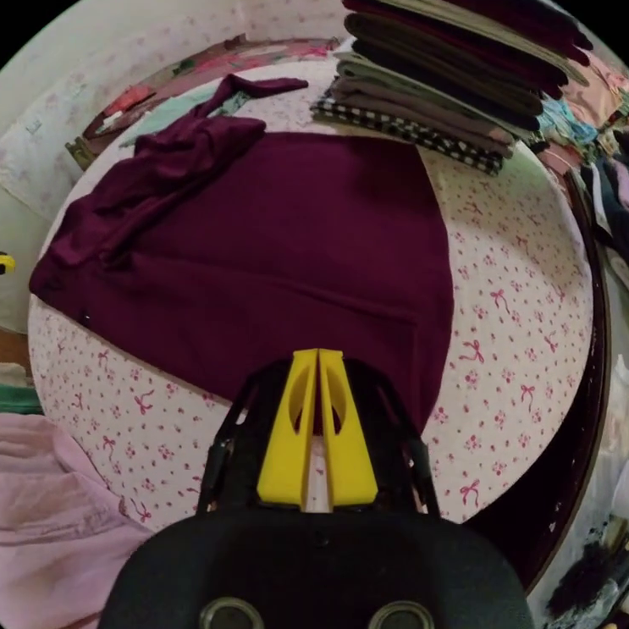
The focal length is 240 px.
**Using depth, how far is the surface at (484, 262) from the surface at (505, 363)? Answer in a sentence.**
Between the surface at (484, 262) and the surface at (505, 363), the distance is 0.123 m.

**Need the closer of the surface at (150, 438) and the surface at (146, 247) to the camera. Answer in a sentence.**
Of the two, the surface at (150, 438) and the surface at (146, 247), the one nearest the camera is the surface at (150, 438).

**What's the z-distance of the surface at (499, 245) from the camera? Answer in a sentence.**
The distance from the camera to the surface at (499, 245) is 0.253 m.

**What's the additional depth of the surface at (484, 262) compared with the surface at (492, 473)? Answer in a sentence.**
Measured from the camera, the surface at (484, 262) sits behind the surface at (492, 473) by 0.084 m.

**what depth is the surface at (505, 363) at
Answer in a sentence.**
In camera coordinates, the surface at (505, 363) has a depth of 0.199 m.

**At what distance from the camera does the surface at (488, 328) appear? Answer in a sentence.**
The distance between the lens and the surface at (488, 328) is 0.214 m.

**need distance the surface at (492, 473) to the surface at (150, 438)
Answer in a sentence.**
The 3D distance between the surface at (492, 473) and the surface at (150, 438) comes to 0.360 m.

